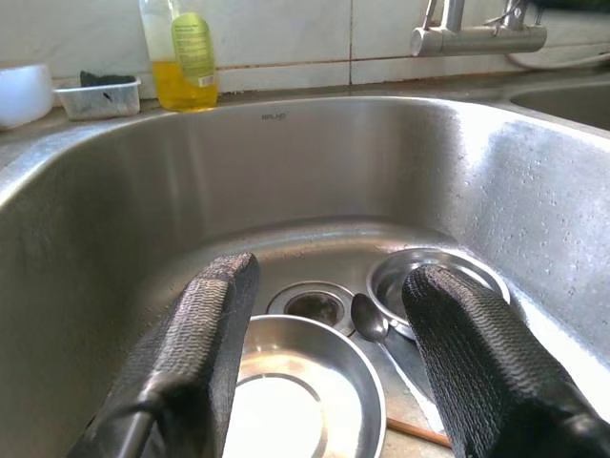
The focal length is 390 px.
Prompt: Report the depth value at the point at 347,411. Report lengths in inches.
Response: about 13 inches

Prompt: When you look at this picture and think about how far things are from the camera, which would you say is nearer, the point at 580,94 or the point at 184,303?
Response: the point at 184,303

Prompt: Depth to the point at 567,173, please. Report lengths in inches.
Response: about 13 inches

